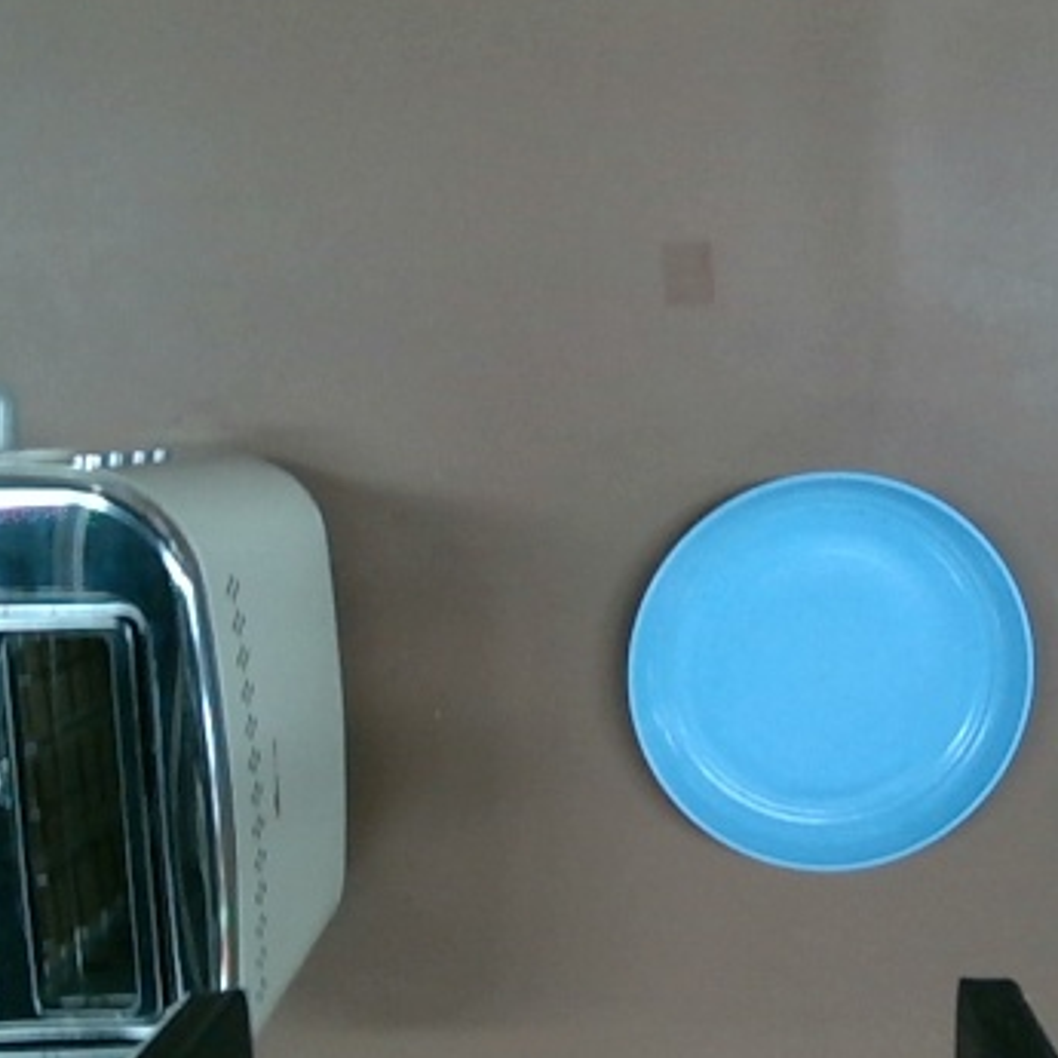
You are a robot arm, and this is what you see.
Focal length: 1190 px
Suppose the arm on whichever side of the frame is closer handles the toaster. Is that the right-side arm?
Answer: no
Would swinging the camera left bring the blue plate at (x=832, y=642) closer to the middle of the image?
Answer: no
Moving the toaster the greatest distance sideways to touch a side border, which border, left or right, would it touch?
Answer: right
